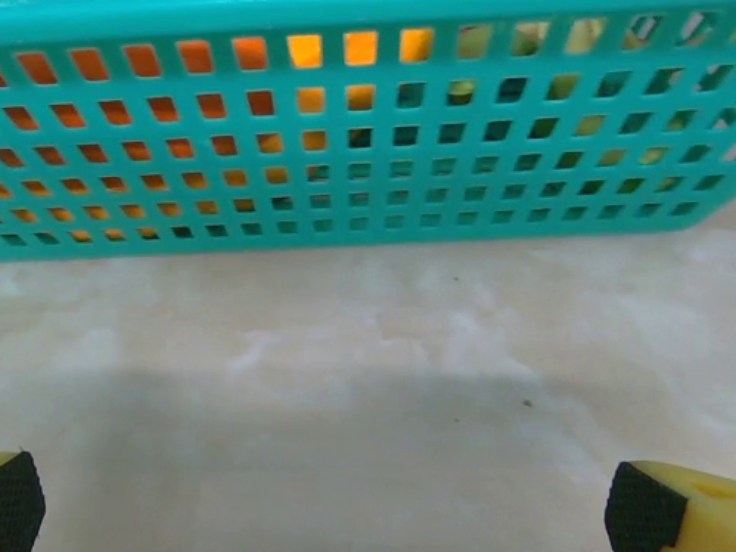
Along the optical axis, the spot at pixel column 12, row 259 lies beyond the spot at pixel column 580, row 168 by 1 in.
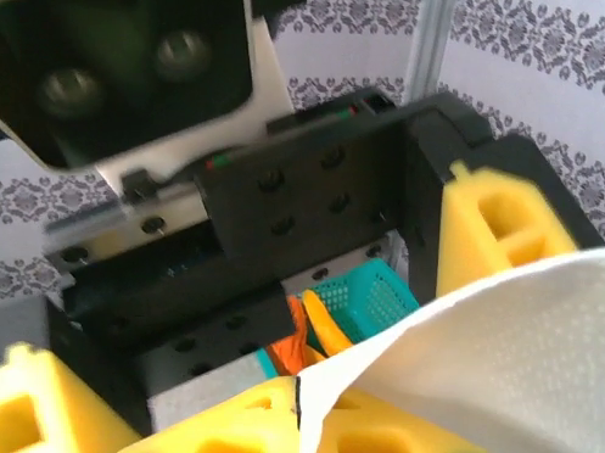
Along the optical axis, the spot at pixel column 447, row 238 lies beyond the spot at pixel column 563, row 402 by 1 in.
